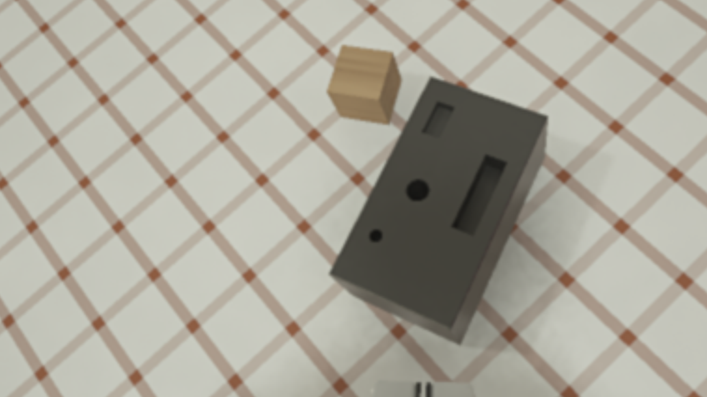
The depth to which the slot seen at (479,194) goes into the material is 0.9 cm.
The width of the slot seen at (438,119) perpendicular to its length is 0.6 cm.
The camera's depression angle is 65°.
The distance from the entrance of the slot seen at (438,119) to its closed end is 0.4 cm.
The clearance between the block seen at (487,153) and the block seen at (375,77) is 1.7 cm.
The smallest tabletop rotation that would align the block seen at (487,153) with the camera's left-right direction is 62°.
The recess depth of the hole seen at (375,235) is 0.6 cm.
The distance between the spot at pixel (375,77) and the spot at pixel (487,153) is 5.5 cm.
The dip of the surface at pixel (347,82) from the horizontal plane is 0°.
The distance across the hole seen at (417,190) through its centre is 0.7 cm.
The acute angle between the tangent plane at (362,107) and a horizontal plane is 89°.
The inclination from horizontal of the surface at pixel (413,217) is 0°.
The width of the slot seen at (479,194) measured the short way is 0.7 cm.
